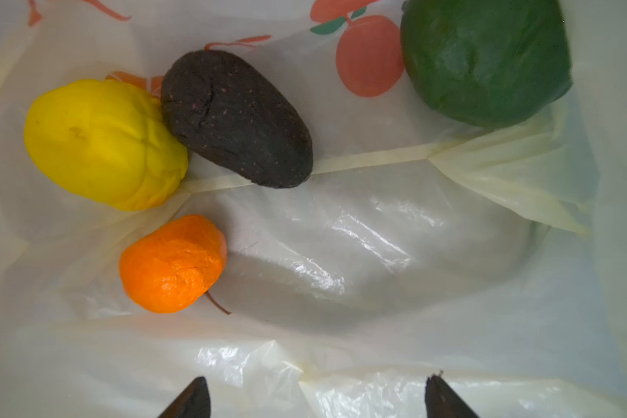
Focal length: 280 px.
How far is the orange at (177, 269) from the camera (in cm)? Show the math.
True size ≈ 4.4 cm
Opposite edges: (155, 231), (195, 299)
Size in the image = √((195 - 155)² + (299 - 231)²) = 79 px
Distance from the camera = focal length × true size / size in the image = 280 × 4.4 / 79 = 15.6 cm
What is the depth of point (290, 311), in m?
0.204
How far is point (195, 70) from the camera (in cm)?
13.6
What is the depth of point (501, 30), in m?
0.114
